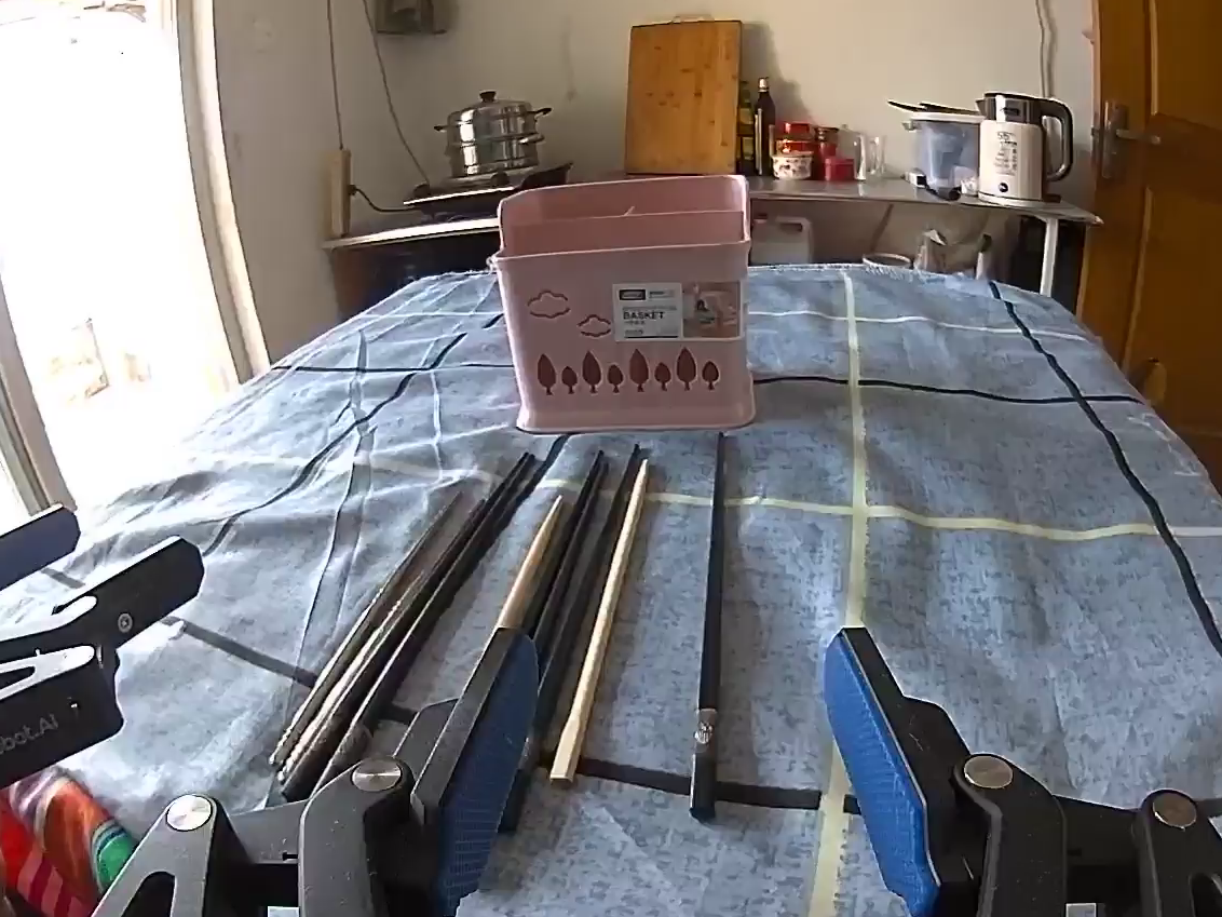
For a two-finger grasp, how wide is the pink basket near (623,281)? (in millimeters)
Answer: 138 millimeters
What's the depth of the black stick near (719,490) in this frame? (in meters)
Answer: 0.328 meters
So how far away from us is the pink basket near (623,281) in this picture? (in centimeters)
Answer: 35.5 centimeters
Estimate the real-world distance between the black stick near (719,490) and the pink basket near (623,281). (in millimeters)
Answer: 128 millimeters
